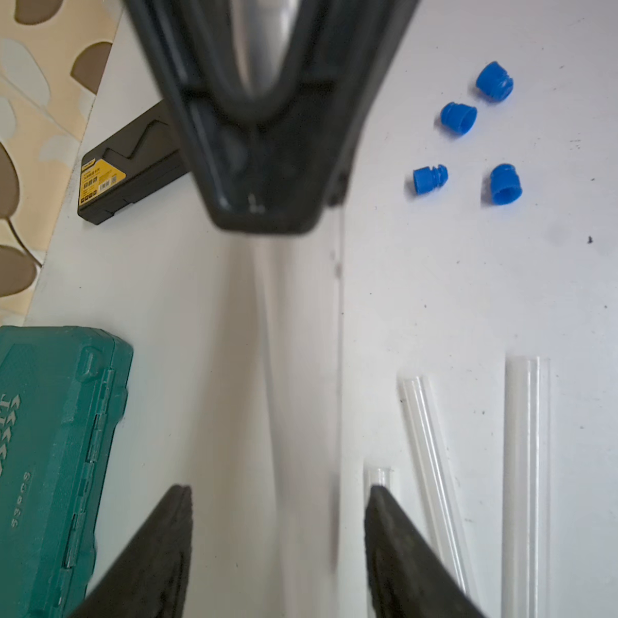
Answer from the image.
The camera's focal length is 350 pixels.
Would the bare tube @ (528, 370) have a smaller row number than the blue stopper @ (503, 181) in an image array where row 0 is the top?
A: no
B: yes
A: no
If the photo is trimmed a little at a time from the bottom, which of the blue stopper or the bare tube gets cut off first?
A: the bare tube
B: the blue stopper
A: the bare tube
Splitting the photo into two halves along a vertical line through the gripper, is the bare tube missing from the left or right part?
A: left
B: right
A: left
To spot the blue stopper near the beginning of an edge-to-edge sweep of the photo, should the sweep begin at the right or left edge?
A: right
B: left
A: right
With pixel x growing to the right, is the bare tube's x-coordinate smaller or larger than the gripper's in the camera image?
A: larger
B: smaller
A: larger
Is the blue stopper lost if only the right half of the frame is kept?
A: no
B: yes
A: no
